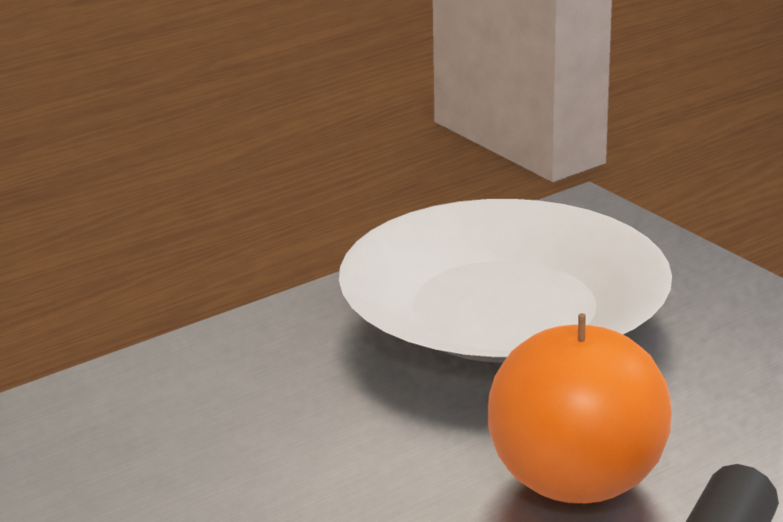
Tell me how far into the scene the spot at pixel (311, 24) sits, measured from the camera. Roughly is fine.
3.7 m
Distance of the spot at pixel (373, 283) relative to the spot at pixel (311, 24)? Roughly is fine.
3.0 m
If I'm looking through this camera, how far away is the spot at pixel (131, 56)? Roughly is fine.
3.6 m
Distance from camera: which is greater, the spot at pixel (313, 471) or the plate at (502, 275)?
The plate at (502, 275)
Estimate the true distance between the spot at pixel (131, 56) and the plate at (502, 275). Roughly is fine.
2.9 m
